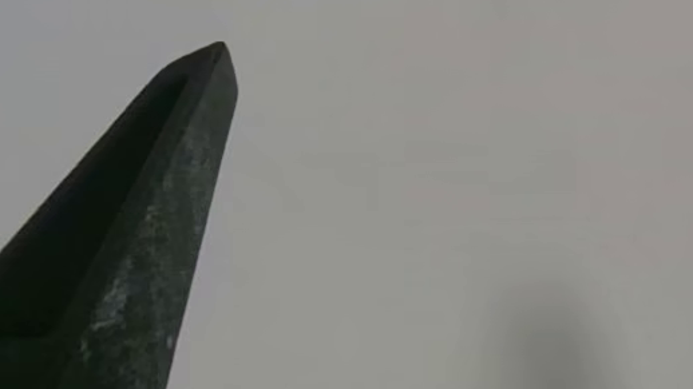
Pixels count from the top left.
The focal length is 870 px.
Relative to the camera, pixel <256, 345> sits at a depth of 21.7 cm.
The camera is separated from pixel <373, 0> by 29.6 cm.
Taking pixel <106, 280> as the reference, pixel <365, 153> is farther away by 16.7 cm.
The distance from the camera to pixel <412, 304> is 21.7 cm.
